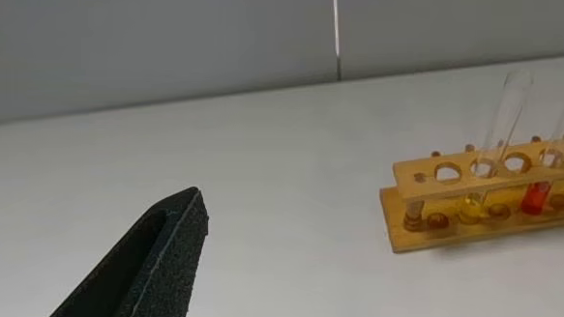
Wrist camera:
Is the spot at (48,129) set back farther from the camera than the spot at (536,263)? yes
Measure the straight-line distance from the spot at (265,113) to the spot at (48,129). roughly 21.6 cm
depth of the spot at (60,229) roughly 59.9 cm
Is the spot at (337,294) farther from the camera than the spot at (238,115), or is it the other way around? the spot at (238,115)
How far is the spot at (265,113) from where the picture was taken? roughly 65.9 cm
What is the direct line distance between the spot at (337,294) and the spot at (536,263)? roughly 17.7 cm
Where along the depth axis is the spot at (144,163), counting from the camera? roughly 63.5 cm
